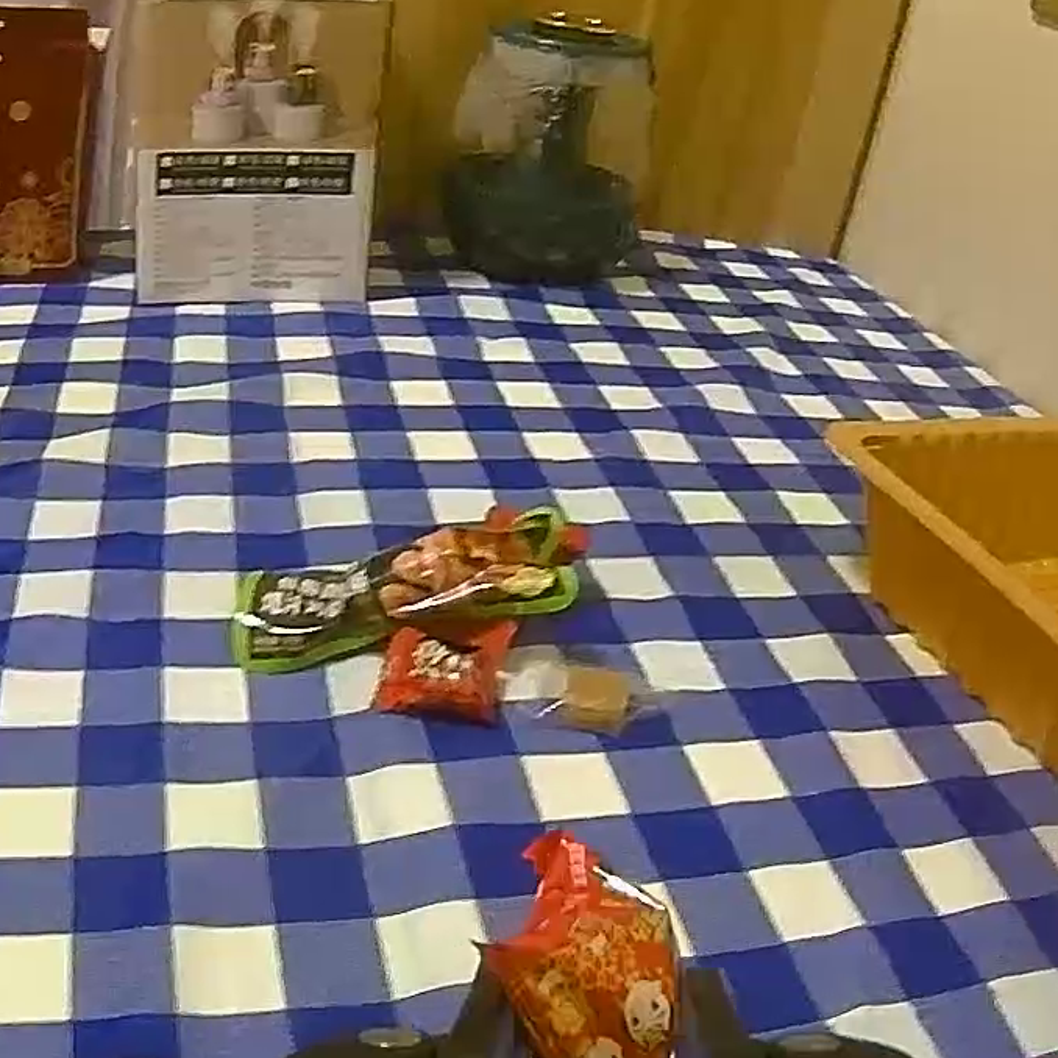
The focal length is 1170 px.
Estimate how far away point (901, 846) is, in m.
0.359
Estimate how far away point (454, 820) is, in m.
0.334
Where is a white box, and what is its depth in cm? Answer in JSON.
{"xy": [259, 67], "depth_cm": 52.6}
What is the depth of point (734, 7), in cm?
71.8
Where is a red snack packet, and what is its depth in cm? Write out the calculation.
Position in the image: (442, 681)
Edges: (385, 657), (498, 672)
Apparent span = √((498 − 385)² + (672 − 657)²) = 114 px
Real span ≈ 3.6 cm
Distance from the camera = focal length × real span ÷ apparent span = 1170 × 3.6 ÷ 114 = 36.9 cm
